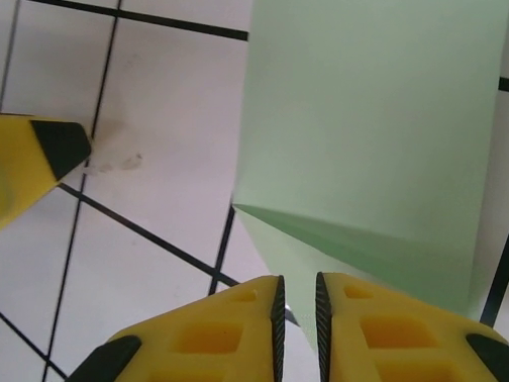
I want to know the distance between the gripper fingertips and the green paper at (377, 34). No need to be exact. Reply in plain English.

Straight-line range from the fingertips to the green paper at (377, 34): 9 centimetres.

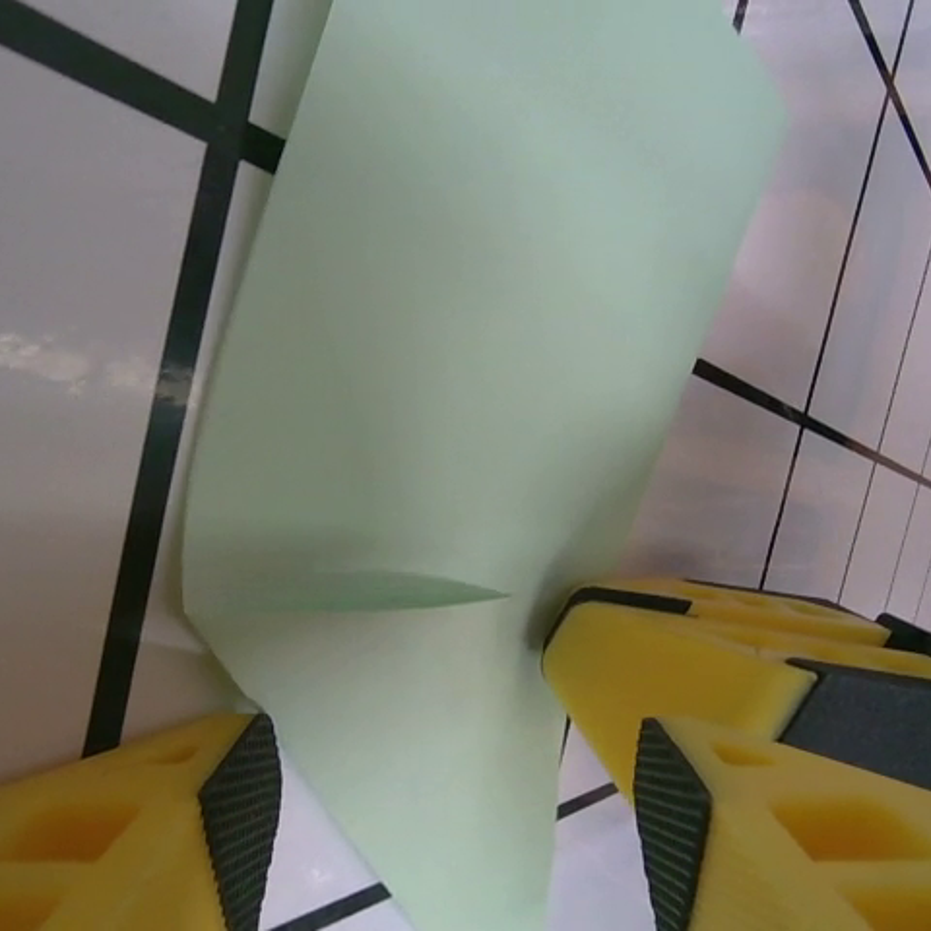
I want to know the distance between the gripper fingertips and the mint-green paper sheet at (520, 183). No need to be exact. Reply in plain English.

Straight-line range from the fingertips to the mint-green paper sheet: 8 centimetres.

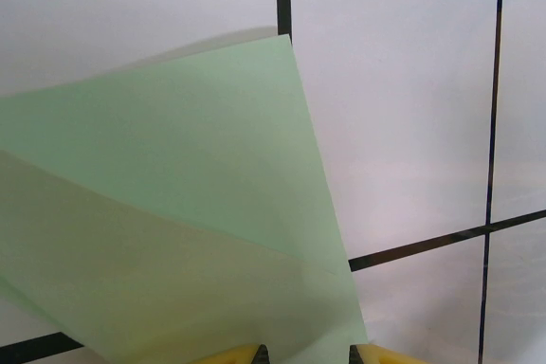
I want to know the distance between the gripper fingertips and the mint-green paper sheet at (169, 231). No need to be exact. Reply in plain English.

Straight-line range from the fingertips to the mint-green paper sheet: 5 centimetres.

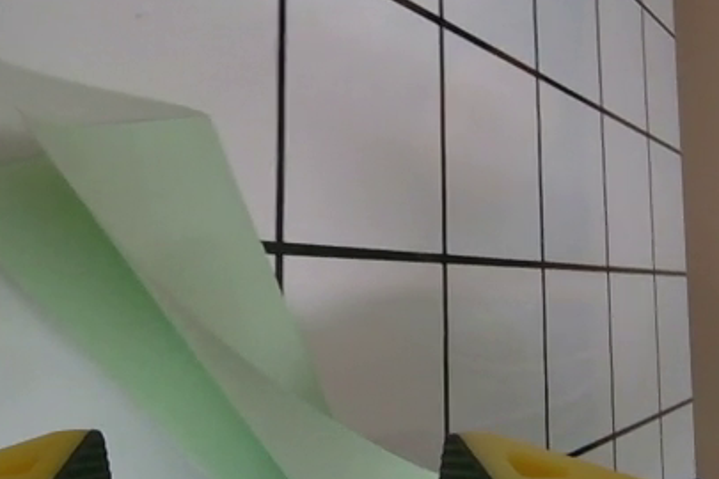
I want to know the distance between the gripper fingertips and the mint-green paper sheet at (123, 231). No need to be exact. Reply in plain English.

Straight-line range from the fingertips to the mint-green paper sheet: 9 centimetres.

